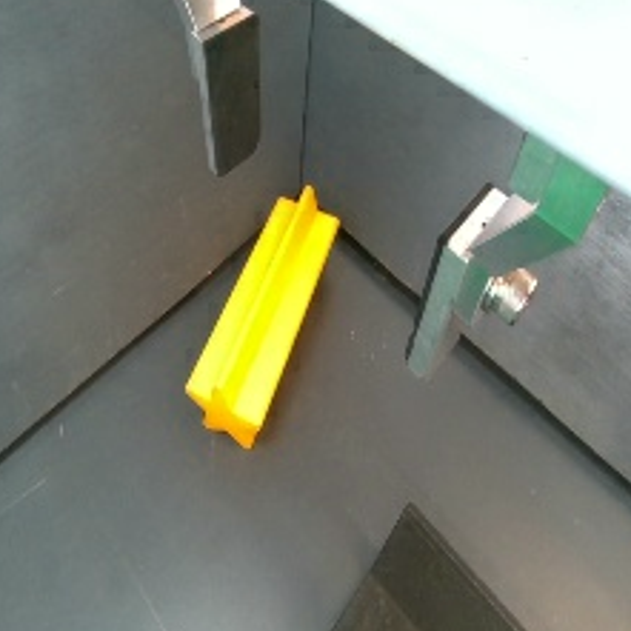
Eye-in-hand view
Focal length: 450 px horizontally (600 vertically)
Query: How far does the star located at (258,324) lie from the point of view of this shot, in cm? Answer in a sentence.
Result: The star located at (258,324) sits about 29.5 cm away.
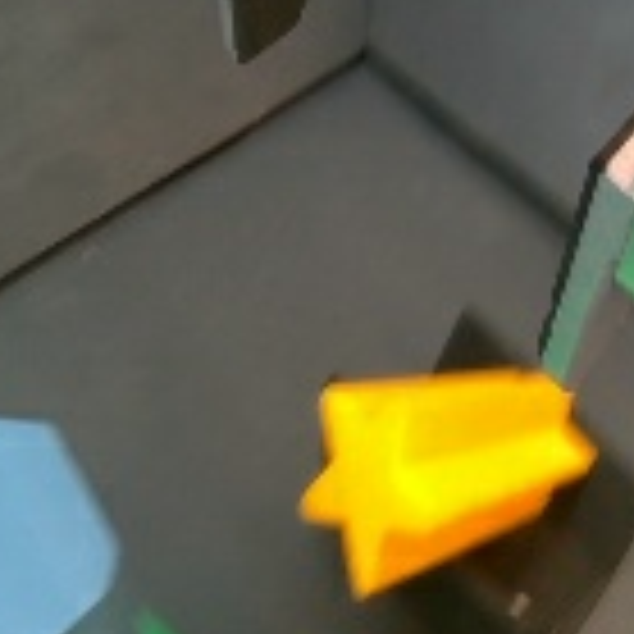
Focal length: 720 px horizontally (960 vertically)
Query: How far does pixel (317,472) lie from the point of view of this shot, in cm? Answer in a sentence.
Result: Pixel (317,472) sits about 37.6 cm away.
